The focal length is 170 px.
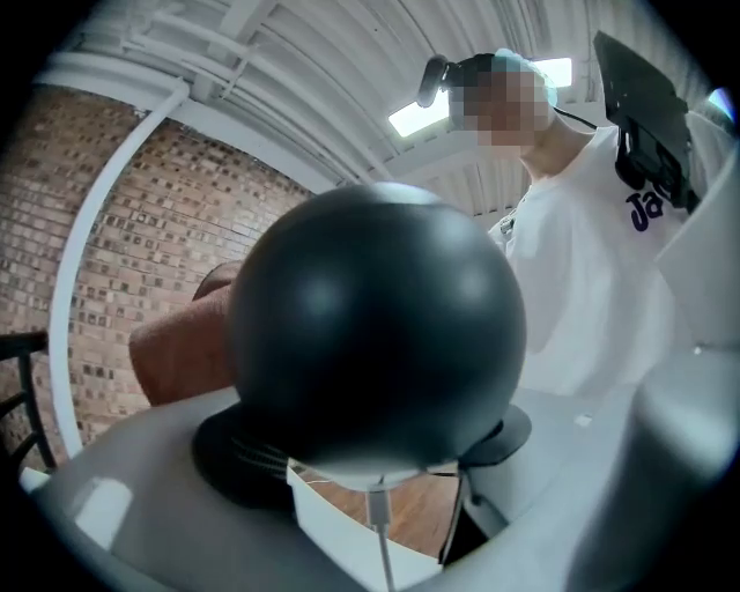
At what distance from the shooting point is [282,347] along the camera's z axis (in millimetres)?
67

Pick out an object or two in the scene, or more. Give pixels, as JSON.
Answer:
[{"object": "cloth", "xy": [175, 347]}, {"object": "thin cable", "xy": [383, 538]}]

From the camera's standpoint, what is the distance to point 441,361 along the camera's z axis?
66 mm

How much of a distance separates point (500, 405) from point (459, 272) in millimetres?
75

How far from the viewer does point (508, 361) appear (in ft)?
0.23

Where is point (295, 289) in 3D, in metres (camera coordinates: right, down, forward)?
(-0.029, -0.001, 0.067)

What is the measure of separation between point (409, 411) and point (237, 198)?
4.522 ft

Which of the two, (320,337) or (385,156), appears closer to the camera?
(320,337)

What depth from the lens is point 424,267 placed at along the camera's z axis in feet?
0.22

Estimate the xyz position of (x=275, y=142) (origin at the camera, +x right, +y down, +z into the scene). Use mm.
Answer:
(-788, -1260, 1099)

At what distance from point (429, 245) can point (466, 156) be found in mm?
1815

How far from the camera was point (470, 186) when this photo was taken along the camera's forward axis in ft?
6.38

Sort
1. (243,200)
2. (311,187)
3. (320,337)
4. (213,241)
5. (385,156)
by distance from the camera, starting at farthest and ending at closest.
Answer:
(385,156), (311,187), (243,200), (213,241), (320,337)

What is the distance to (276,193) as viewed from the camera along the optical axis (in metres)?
1.13

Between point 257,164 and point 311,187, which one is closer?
point 257,164

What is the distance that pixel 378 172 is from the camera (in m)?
1.71

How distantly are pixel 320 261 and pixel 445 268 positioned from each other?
51 mm

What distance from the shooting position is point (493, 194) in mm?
2010
